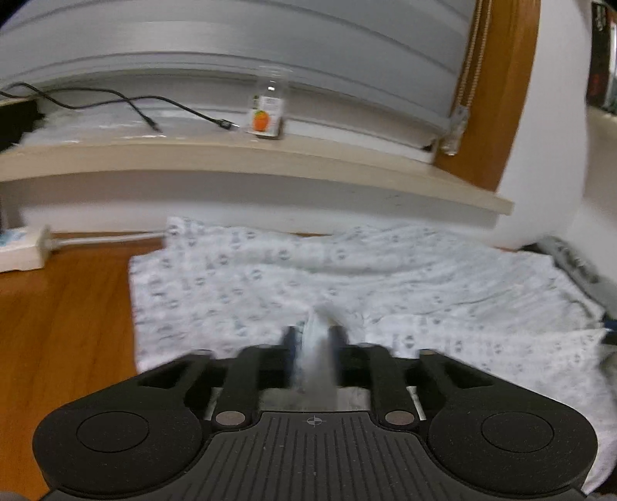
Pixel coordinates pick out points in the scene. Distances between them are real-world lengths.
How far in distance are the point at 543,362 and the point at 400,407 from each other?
28.4cm

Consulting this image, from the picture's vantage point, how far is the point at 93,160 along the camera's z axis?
0.193 metres

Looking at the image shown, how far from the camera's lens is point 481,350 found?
22.8cm

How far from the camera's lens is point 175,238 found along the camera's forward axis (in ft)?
0.823

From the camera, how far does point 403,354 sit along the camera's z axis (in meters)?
0.209

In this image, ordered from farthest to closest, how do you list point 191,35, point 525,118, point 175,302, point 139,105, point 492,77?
point 525,118
point 492,77
point 139,105
point 191,35
point 175,302

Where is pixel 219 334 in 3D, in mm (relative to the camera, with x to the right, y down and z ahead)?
(-62, 47, 175)

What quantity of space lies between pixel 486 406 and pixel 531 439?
1.7 cm

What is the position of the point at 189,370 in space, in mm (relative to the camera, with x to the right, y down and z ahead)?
(-38, 33, 77)

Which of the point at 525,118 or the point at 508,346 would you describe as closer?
the point at 508,346

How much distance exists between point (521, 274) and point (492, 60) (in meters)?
0.374

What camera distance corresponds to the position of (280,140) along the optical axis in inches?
12.20

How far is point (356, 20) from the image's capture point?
28.3 cm

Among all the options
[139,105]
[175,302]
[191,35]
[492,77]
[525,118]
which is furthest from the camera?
[525,118]

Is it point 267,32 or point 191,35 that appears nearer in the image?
point 191,35

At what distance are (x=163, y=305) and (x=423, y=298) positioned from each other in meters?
0.242

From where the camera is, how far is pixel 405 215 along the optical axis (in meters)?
0.412

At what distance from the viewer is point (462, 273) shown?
349 mm

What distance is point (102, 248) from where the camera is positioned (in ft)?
0.801

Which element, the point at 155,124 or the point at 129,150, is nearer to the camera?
the point at 129,150

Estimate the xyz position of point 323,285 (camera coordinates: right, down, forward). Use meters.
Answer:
(0.007, 0.021, 0.262)

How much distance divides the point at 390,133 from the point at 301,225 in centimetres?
22.5

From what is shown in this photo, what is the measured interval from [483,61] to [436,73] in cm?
9.5
